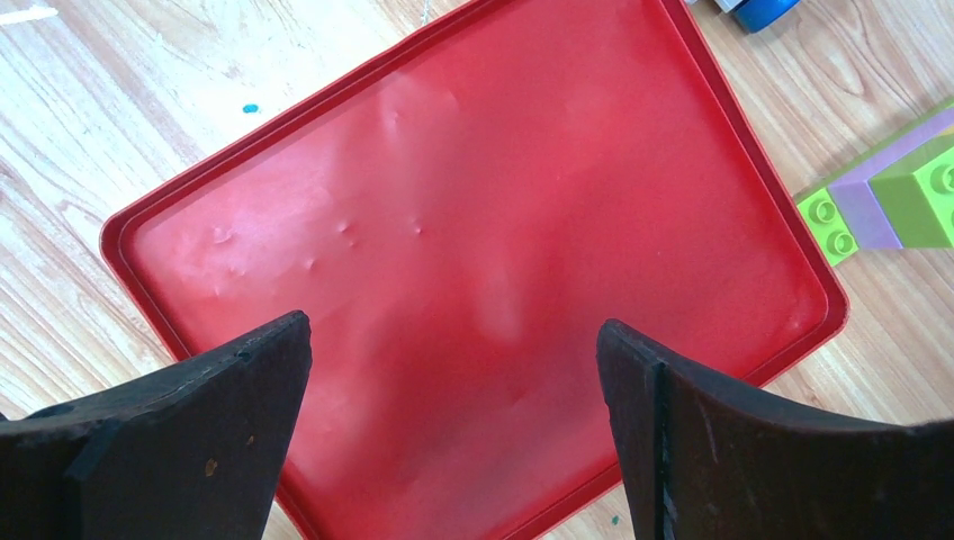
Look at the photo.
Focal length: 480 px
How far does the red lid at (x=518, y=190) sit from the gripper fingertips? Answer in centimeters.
about 7.7 cm
